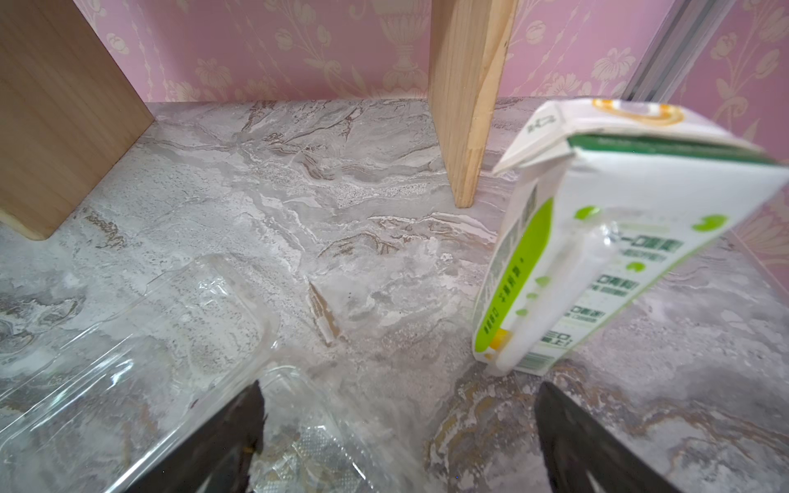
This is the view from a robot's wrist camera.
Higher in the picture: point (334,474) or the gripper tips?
The gripper tips.
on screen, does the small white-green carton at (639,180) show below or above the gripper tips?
Above.
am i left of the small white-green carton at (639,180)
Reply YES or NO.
YES.
